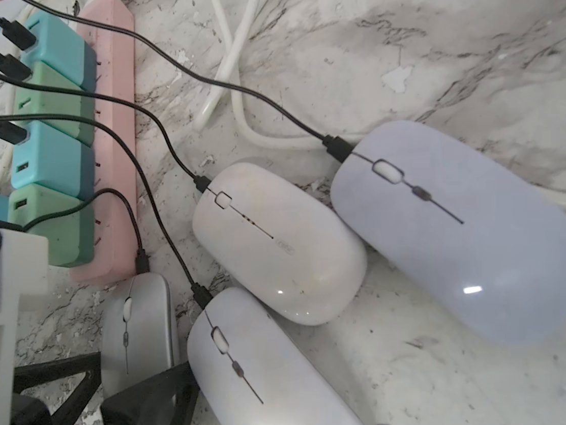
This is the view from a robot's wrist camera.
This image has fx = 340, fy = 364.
1. Check whether the width of the cream mouse at (275, 242) is under 3cm.
1. No 2. Yes
1
2. What is the true 3D distance from the pale mouse at (470, 230) to the pink power strip at (110, 109)?
1. 24.1cm 2. 4.5cm 3. 7.8cm 4. 13.7cm
1
3. How big is the cream mouse at (275, 242) along its longest side?
1. 21.6cm 2. 10.5cm 3. 5.1cm 4. 44.2cm
2
4. Say which is nearer to the lens: the cream mouse at (275, 242) or the pale mouse at (470, 230).
1. the pale mouse 2. the cream mouse
1
